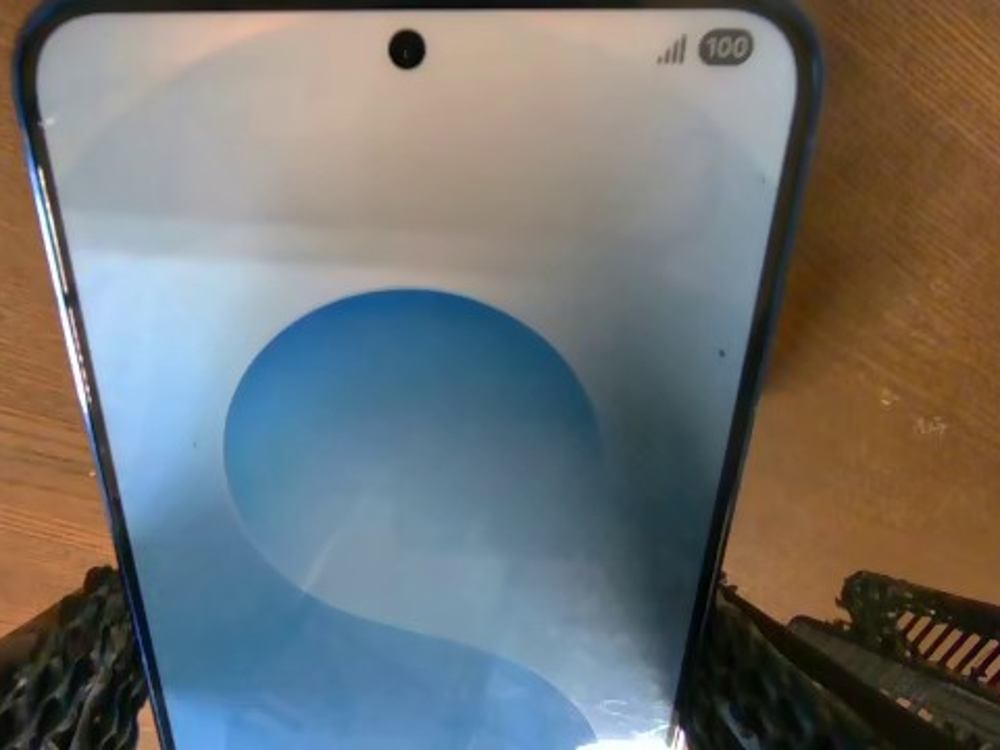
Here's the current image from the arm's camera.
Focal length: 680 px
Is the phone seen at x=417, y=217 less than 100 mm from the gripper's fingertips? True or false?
True
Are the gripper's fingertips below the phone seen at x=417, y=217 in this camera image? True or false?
True
